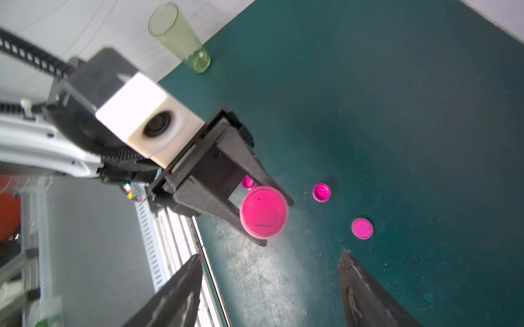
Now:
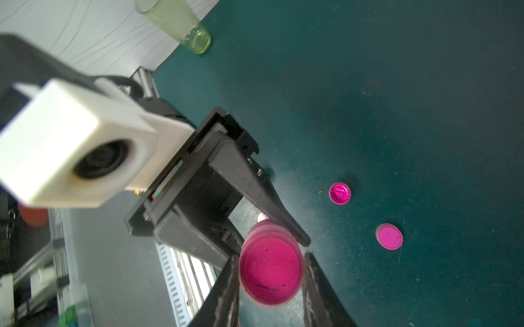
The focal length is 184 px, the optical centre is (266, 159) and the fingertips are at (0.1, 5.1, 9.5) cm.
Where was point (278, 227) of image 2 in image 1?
[269, 187]
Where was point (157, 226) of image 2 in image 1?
[176, 192]
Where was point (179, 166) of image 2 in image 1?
[193, 148]
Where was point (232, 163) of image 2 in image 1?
[235, 143]
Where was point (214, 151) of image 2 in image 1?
[221, 135]
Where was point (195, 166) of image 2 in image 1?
[206, 147]
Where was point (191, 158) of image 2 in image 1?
[203, 142]
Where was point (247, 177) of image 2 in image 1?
[246, 154]
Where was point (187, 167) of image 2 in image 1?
[200, 148]
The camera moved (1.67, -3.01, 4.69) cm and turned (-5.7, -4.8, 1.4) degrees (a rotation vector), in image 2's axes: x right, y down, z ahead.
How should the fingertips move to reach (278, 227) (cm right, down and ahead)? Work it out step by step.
Match in image 1: (269, 187)
Lens distortion: small
Corrected for the turn = (269, 187) rotated by (5.7, 4.8, -1.4) degrees = (285, 168)
Disparity in y = 168 - 227 = -59 px
Pixels from centre = 168 - 159 = 9 px
Depth = (focal length * move down - pixels from centre * move ahead) / disparity = (184 * (-3.01) - 9 * 4.69) / (-59) = (-553.84 - 42.21) / (-59) = -596.05 / (-59) = 10.1 cm
Right of the camera: about 0.6 cm
Down from the camera: about 3.5 cm
Offset = (right, down, depth) - fingertips = (0.6, 3.5, 10.1) - (0.1, 5.1, 9.5) = (0.5, -1.6, 0.6) cm
Would closing now pinch that exact spot? maybe
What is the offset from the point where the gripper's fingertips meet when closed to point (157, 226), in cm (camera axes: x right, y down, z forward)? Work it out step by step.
Match in image 1: (176, 192)
Lens distortion: small
Corrected for the turn = (176, 192) rotated by (5.7, 4.8, -1.4) degrees = (196, 174)
Disparity in y = 174 - 226 = -52 px
Pixels from centre = 174 - 159 = 15 px
Depth = (focal length * move down - pixels from centre * move ahead) / disparity = (184 * (-3.01) - 15 * 4.69) / (-52) = (-553.84 - 70.35) / (-52) = -624.19 / (-52) = 12.0 cm
Right of the camera: about -7.2 cm
Down from the camera: about 4.1 cm
Offset = (right, down, depth) - fingertips = (-7.2, 4.1, 12.0) - (0.1, 5.1, 9.5) = (-7.3, -1.0, 2.5) cm
Would closing now pinch that exact spot? no
